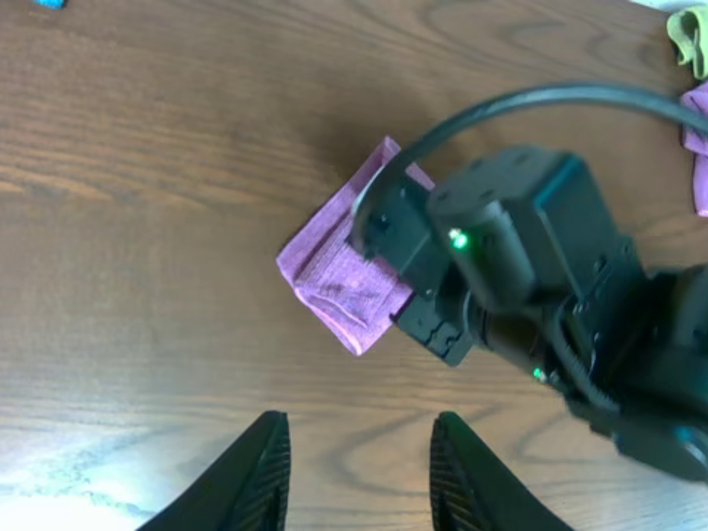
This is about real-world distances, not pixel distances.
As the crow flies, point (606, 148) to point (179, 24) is 0.504 meters.
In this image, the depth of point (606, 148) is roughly 0.590 meters.
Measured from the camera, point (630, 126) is 0.611 meters away.
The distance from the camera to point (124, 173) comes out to 0.402 meters.
